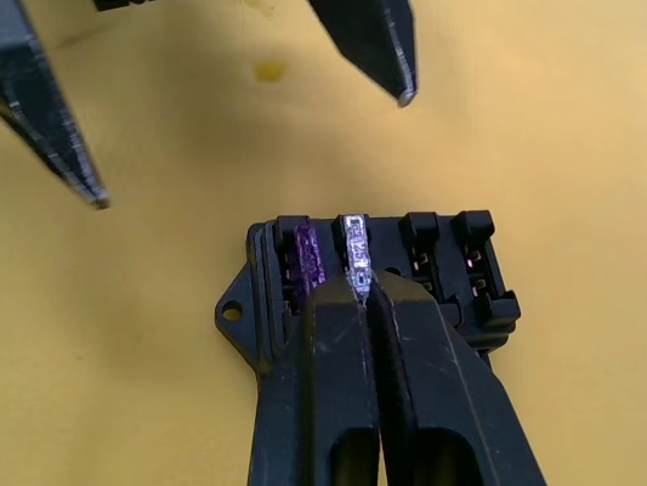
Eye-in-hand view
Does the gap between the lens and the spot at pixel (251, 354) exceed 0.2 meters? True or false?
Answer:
False
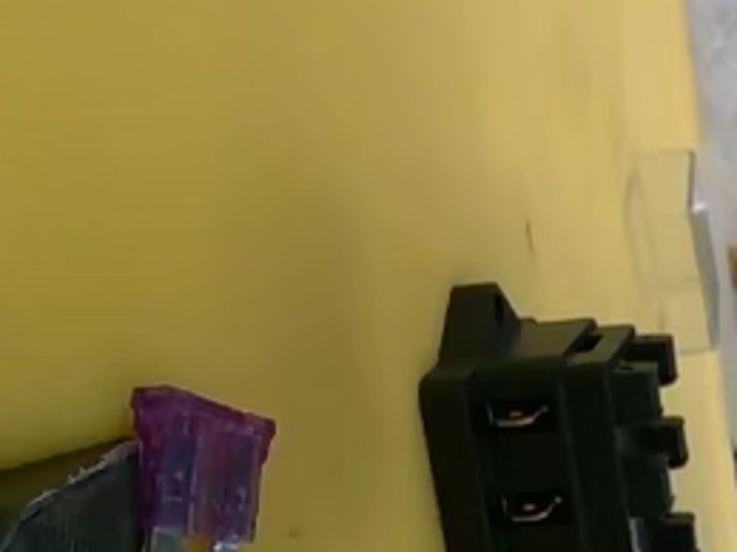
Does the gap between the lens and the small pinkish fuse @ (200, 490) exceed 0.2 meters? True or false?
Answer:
False
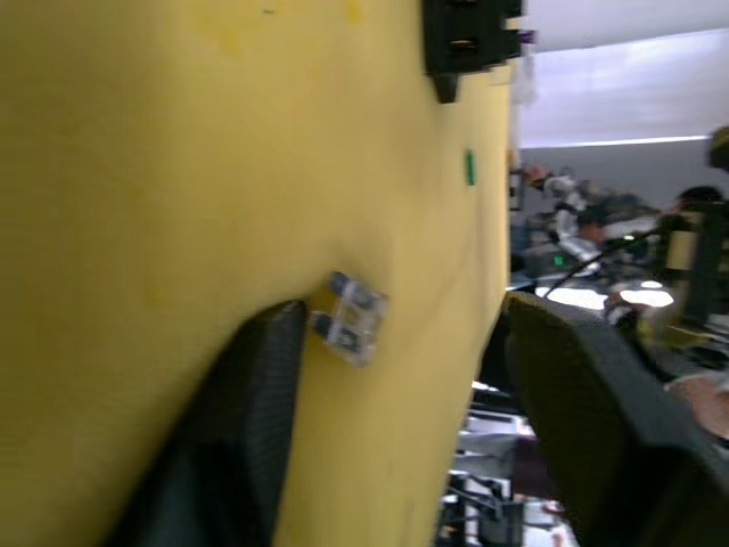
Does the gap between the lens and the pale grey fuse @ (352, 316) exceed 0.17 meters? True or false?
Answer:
False
